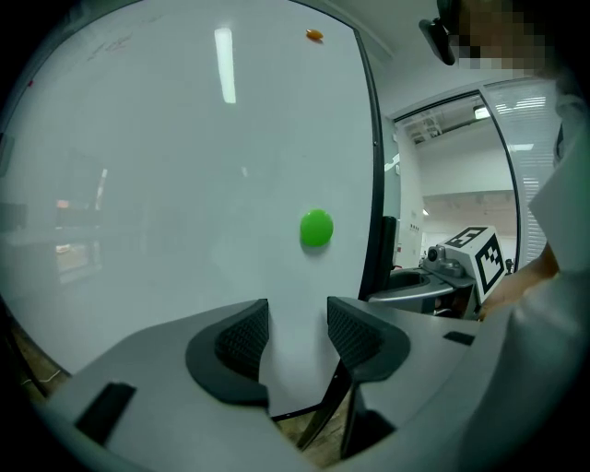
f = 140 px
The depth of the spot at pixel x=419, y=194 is 75.6 in.
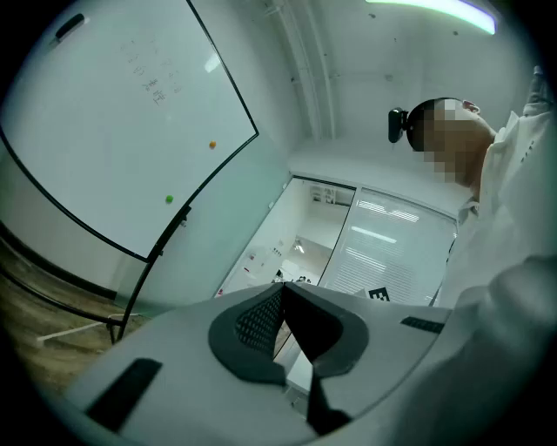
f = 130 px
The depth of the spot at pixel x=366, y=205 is 48.9 in.
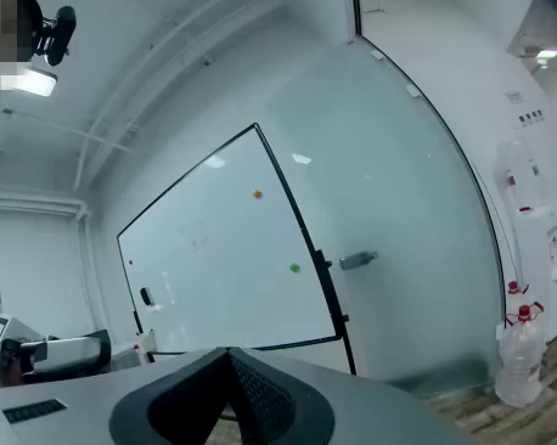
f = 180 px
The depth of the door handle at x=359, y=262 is 43.1 in.
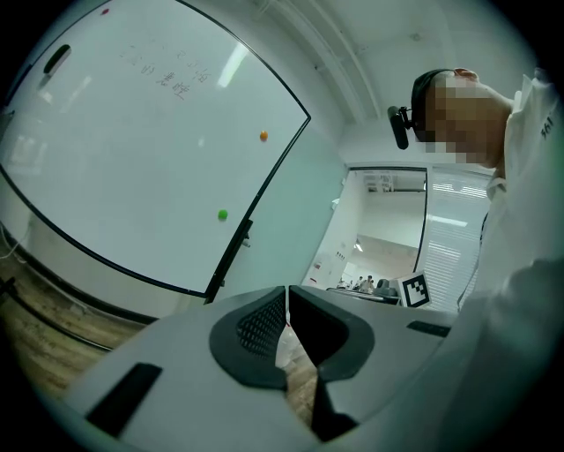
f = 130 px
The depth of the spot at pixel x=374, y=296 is 7.5 in.
